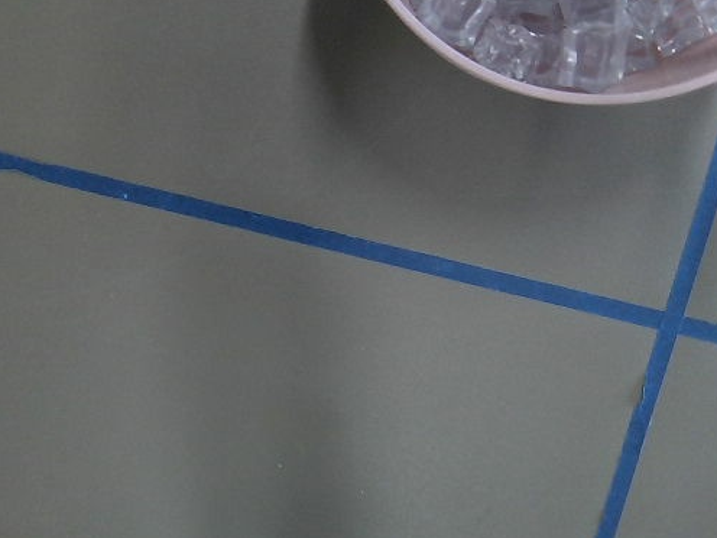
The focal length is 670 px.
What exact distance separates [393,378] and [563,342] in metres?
0.090

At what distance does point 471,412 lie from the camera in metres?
0.351

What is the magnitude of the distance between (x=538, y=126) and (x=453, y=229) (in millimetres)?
66

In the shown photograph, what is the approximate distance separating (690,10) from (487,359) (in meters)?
0.184

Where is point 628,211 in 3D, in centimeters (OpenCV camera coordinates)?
(13.7, -2.9, 33.7)

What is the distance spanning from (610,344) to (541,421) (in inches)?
2.12

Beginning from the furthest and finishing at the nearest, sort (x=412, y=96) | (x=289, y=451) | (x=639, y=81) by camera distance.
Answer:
(x=289, y=451) → (x=412, y=96) → (x=639, y=81)

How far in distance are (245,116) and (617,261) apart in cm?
20.4

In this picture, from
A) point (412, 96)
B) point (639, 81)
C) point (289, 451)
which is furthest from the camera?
point (289, 451)

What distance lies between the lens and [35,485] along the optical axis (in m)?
0.366

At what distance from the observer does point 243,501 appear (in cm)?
36.2

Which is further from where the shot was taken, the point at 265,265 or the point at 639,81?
the point at 265,265

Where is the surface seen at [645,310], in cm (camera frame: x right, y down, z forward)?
(14.8, 2.1, 34.2)

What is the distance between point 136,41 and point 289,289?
14.7 cm

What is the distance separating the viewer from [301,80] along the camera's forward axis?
0.338 meters

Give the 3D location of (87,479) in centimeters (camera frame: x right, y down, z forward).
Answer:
(-14.7, 11.5, 36.4)

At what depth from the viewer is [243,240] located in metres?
0.347

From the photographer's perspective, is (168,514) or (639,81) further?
(168,514)

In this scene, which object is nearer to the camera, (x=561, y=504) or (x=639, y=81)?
(x=639, y=81)

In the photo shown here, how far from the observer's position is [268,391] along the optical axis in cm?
35.5

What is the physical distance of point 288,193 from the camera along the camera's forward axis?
34.4cm

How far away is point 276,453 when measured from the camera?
358 mm

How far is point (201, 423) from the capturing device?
358mm
